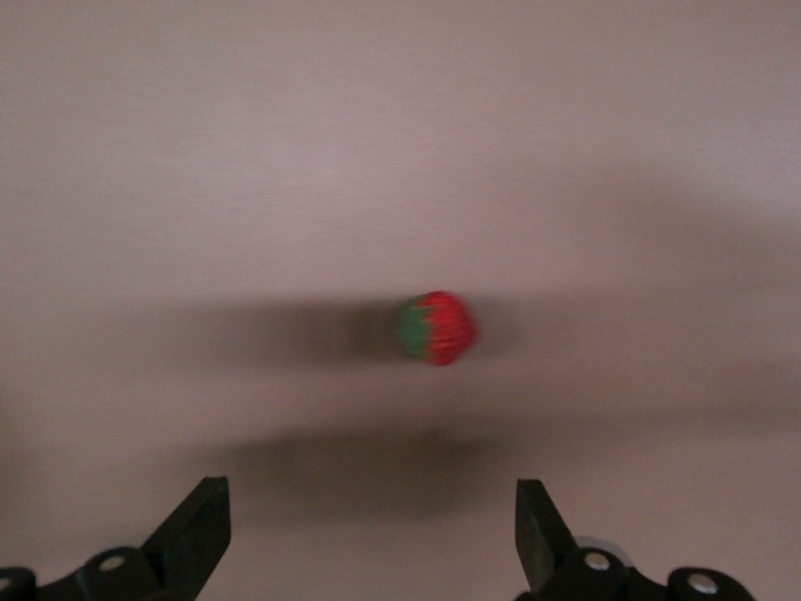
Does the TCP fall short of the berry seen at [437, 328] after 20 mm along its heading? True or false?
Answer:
True
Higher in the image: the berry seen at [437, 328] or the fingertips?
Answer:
The berry seen at [437, 328]
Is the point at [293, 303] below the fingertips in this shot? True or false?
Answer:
False
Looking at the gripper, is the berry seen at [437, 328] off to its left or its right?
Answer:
right
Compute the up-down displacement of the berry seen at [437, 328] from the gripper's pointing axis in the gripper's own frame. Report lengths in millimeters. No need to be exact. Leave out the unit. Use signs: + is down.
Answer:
-50
